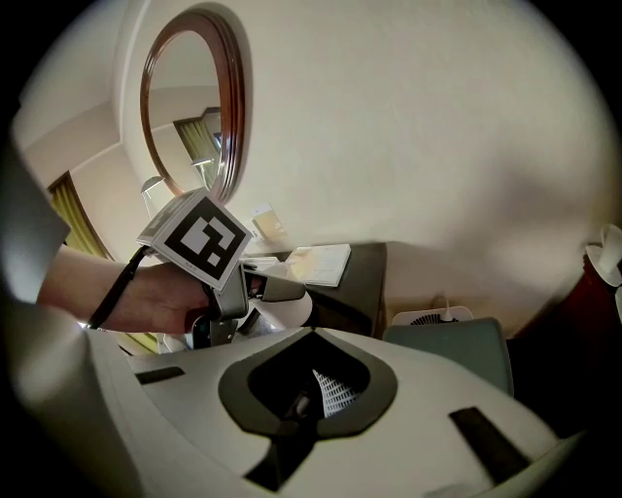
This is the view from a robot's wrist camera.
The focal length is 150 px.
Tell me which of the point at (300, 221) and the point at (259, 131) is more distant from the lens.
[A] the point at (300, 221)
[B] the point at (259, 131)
A
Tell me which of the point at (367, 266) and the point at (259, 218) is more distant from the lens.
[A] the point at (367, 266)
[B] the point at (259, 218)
B
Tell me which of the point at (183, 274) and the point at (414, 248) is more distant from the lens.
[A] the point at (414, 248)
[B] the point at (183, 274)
A
